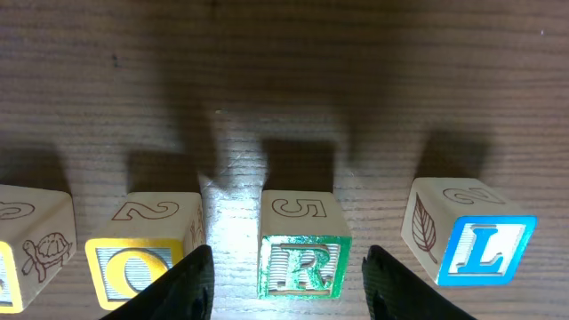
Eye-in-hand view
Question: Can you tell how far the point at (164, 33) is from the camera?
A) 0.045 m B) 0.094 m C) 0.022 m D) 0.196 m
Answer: B

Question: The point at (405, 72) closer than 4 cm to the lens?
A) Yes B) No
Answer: B

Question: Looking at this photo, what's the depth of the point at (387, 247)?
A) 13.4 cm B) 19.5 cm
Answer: A

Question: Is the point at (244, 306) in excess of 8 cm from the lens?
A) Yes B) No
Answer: A

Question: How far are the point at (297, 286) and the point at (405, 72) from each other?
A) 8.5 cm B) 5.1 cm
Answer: A

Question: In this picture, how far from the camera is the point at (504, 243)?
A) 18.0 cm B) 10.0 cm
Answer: B

